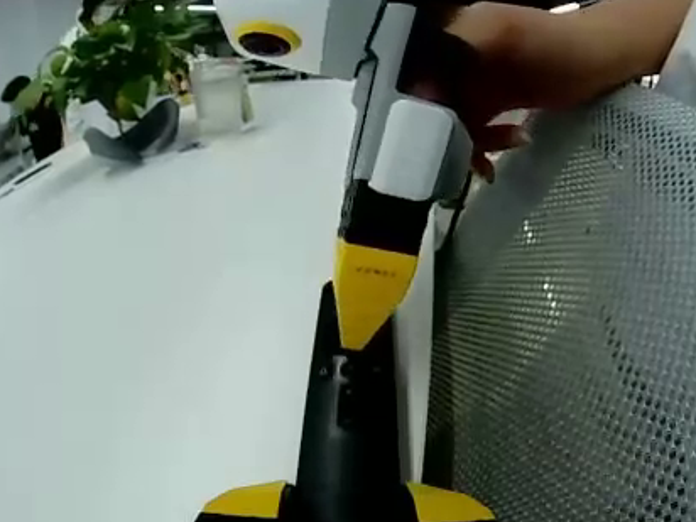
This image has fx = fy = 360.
1. Is it the case that the spot located at (x=347, y=438) is closer to the camera than the broad white table located at (x=80, y=379)?
yep
2. If you measured straight from the broad white table located at (x=80, y=379) to the spot located at (x=347, y=438) with a ruler, what would you get? In mm, please. Roughly is fine. Write numbers in words.
one hundred sixty-five millimetres
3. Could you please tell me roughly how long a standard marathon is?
A standard marathon is about 42.2 kilometres long.
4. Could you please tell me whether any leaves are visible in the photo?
Yes, there are.
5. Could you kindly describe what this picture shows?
A person's hand is holding a grey, black and yellow device over a white table, with green plants and a clear container in the background and a grey mesh surface on the right.
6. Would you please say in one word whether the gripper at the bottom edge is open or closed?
Open
7. how far away is pixel (x=119, y=288) from the camera in this shot
In mm, please. Roughly is fine. Write numbers in words.
two hundred twenty-nine millimetres
